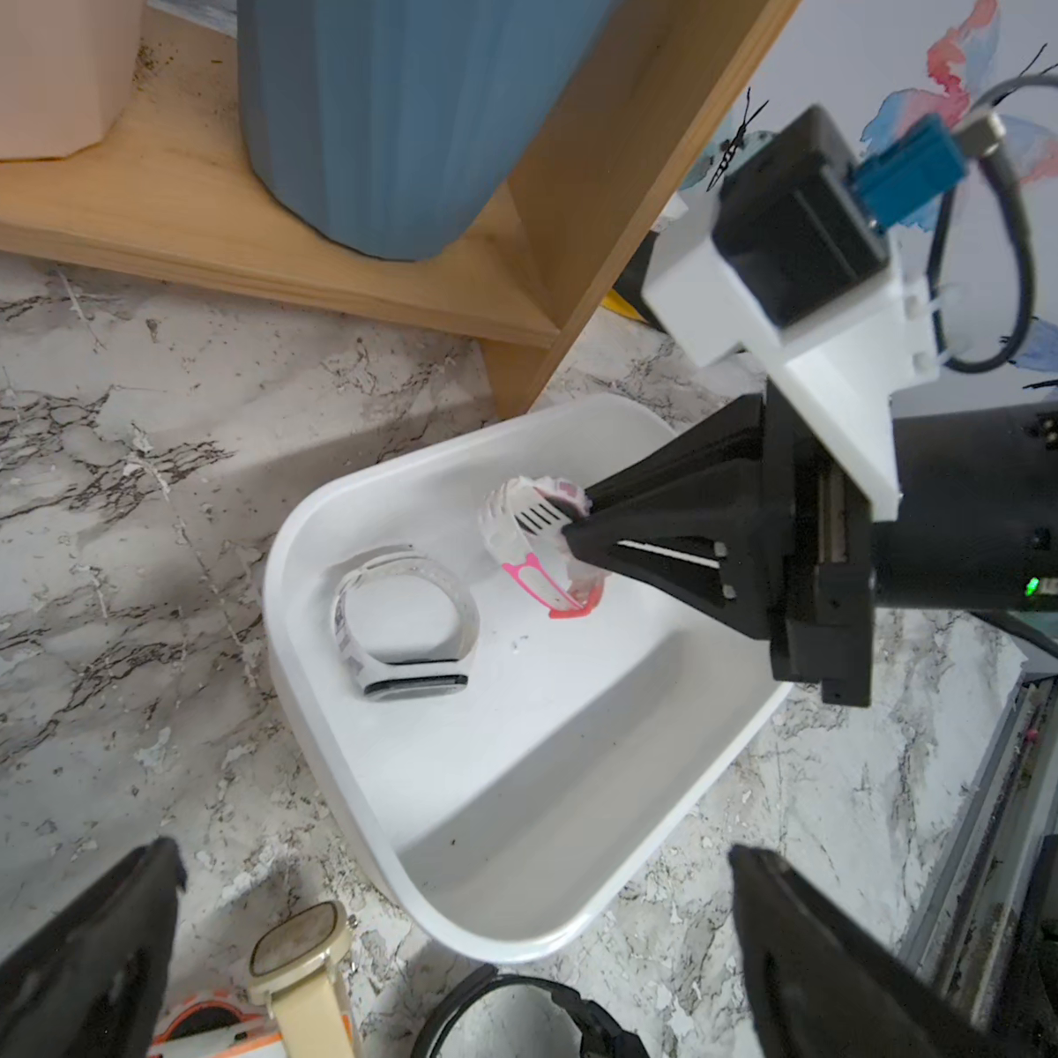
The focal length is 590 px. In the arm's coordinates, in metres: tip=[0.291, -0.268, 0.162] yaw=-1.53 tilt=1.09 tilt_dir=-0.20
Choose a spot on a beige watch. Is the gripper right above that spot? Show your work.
Beige watch: at (297, 982)
Going straight down, the gripper lands at: (275, 914)
Gap right in the image ≈ 0.001 m
Gap up in the image ≈ -0.017 m
Image right, in the arm's axes = (cos(yaw), sin(yaw)) = (cos(-1.53), sin(-1.53)) = (0.041, -0.999)
Image up, in the arm's axes = (-sin(yaw), cos(yaw)) = (0.999, 0.041)
Move = gap right × image right + gap up × image up = 0.001 × (0.041, -0.999) + (-0.017) × (0.999, 0.041) = (-0.017, -0.002) m
Goal = tip + move = (0.291, -0.268) + (-0.017, -0.002) = (0.274, -0.270) m
Distance to move = √((-0.017)² + (-0.002)²) = 0.017 m
Lined up (within 0.02 m)? 0.017 < 0.02, so yes
